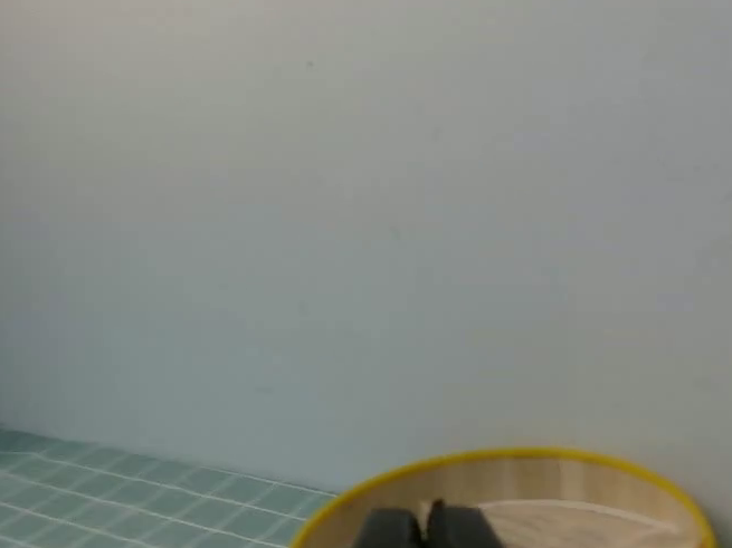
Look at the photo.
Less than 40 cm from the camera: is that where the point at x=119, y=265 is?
no
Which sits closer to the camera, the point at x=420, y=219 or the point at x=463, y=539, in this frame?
the point at x=463, y=539
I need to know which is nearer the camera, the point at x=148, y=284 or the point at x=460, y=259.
the point at x=460, y=259
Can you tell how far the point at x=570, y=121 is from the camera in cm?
around 63.8 cm
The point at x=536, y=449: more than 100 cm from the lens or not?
no
